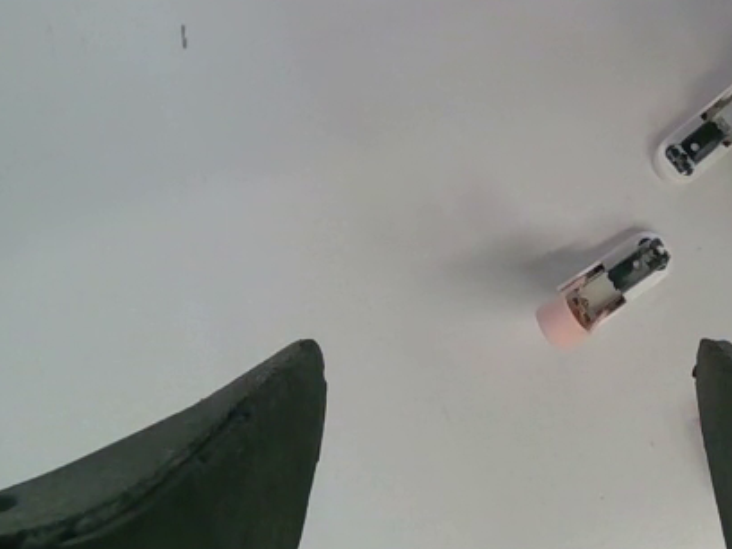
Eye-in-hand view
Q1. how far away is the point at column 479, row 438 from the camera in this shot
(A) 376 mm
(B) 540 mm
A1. A

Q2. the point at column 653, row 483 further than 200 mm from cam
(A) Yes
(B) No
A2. A

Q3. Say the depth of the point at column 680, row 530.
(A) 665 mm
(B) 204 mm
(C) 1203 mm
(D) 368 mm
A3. D

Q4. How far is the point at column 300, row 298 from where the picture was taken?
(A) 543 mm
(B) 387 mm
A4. B

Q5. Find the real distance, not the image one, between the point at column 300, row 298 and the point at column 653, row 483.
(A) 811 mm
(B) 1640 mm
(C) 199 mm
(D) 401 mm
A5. C

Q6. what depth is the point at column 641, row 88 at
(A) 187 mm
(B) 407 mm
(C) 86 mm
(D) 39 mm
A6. B

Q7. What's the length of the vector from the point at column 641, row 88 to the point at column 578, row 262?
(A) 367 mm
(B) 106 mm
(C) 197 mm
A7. B

